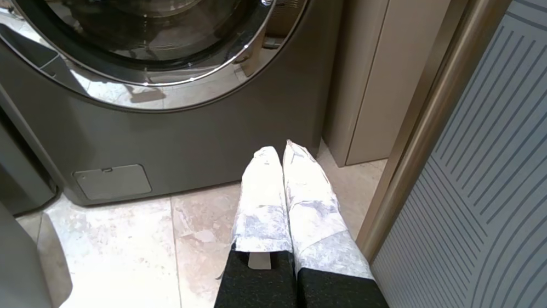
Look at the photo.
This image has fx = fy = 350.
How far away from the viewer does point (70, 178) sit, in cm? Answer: 79.2 centimetres
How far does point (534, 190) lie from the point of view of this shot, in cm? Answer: 32.3 centimetres
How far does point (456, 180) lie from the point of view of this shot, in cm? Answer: 42.8 centimetres
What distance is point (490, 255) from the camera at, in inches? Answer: 15.2 inches
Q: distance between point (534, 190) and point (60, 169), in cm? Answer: 84.3 centimetres
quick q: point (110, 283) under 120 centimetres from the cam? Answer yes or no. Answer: yes
